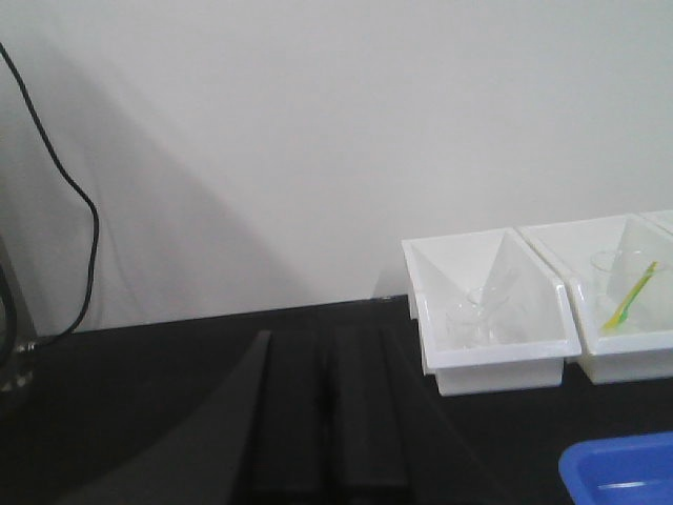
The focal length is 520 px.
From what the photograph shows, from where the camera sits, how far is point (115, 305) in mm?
864

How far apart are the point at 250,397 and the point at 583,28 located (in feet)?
2.478

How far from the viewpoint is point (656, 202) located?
2.459ft

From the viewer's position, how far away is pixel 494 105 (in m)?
0.721

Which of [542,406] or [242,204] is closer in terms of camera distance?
[542,406]

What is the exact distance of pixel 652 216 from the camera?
68.9 centimetres

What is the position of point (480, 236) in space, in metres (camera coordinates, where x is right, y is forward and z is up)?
(0.223, 0.727, -0.001)

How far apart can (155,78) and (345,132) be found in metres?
0.281

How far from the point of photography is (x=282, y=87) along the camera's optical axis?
0.734 meters

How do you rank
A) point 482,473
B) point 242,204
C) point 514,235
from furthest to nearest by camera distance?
1. point 242,204
2. point 514,235
3. point 482,473

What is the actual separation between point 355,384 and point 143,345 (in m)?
0.776

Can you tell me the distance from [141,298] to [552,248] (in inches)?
24.93

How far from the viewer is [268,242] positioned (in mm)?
810

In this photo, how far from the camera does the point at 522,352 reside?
529 mm

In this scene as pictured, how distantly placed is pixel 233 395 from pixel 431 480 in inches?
1.40

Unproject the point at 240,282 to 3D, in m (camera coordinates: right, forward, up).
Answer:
(-0.130, 0.836, -0.076)

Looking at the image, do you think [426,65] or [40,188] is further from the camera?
[40,188]

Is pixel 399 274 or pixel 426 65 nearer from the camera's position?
pixel 426 65

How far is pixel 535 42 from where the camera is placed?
69.1cm

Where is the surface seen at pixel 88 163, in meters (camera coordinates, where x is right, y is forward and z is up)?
(-0.348, 0.786, 0.109)

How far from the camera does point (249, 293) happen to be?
84.1cm

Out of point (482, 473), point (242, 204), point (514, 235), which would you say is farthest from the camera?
point (242, 204)

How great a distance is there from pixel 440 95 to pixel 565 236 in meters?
0.257
